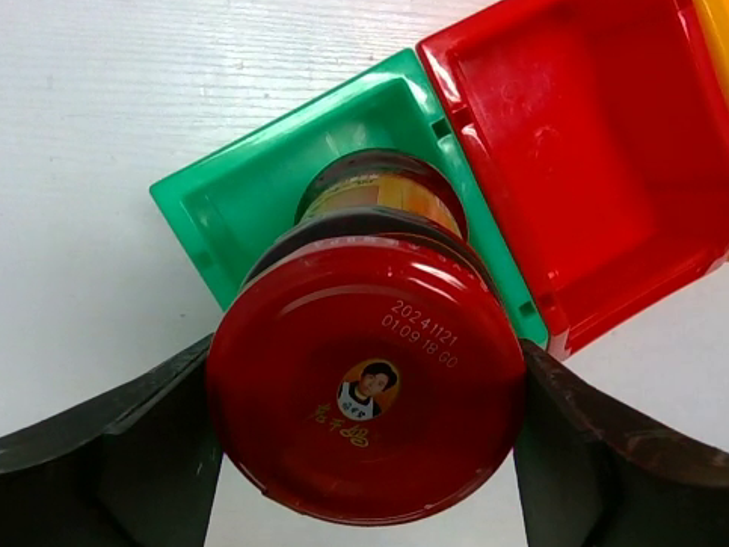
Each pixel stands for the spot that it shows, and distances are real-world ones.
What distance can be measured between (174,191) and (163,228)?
86mm

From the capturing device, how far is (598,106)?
32.8 cm

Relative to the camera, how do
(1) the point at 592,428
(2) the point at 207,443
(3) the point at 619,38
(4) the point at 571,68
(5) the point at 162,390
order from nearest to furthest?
(1) the point at 592,428 < (5) the point at 162,390 < (2) the point at 207,443 < (3) the point at 619,38 < (4) the point at 571,68

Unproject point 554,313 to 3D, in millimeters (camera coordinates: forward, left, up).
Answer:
(264, -86, -18)

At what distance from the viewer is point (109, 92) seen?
0.30m

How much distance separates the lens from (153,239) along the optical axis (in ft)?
1.03

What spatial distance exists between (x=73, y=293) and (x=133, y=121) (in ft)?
0.31

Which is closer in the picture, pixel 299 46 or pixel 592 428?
pixel 592 428

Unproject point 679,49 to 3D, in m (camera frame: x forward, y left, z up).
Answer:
(0.258, -0.141, 0.100)

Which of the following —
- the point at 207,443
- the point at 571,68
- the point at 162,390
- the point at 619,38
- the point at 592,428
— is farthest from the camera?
the point at 571,68

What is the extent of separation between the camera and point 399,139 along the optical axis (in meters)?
0.26

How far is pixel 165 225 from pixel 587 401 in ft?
0.86

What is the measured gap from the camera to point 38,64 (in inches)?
11.64

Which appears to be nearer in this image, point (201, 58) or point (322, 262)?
point (322, 262)

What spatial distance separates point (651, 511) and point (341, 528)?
0.32 metres

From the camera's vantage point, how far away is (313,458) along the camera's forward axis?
0.13 metres

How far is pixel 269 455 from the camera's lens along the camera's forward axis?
0.13 metres

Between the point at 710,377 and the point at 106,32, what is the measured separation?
1.319 feet

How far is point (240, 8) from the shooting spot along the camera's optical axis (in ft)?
0.99

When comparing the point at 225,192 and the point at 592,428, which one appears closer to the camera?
the point at 592,428

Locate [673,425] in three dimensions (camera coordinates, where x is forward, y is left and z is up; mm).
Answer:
(371, -200, -98)

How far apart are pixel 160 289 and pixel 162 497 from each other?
0.752 feet

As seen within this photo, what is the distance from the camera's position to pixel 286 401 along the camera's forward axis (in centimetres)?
12.1
